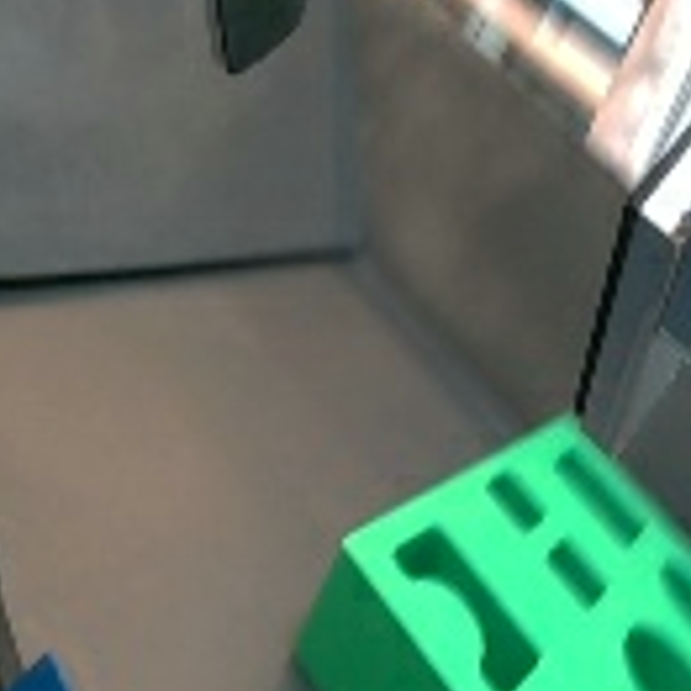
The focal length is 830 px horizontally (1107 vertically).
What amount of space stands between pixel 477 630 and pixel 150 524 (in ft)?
0.461

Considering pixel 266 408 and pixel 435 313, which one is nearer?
pixel 266 408

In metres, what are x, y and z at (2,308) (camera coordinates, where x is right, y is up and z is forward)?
(-0.162, 0.013, 0.395)

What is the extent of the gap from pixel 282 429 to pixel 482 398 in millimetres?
189

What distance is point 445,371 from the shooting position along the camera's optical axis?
0.579 metres

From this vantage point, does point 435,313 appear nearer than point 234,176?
No

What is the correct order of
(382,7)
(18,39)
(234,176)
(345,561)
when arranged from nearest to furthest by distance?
(345,561) → (18,39) → (234,176) → (382,7)

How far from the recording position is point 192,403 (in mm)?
420

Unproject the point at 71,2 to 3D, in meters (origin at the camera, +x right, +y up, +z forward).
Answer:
(-0.147, 0.139, 0.448)

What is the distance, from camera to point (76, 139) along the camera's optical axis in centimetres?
44.1

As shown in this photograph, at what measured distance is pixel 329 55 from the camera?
633 millimetres

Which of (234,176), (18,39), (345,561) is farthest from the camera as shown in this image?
(234,176)

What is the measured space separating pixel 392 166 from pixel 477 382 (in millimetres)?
141

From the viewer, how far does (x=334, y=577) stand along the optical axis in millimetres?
326

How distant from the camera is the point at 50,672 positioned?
0.177 m

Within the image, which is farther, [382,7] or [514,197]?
[382,7]

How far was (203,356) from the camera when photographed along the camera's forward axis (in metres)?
0.450

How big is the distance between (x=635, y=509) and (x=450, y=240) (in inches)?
8.09

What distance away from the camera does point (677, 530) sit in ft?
1.703

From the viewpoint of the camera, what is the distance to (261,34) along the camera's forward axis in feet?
0.536

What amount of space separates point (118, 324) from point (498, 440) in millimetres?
256

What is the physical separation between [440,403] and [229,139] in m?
0.189

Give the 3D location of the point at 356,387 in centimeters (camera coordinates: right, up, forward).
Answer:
(0.7, -1.9, 50.6)
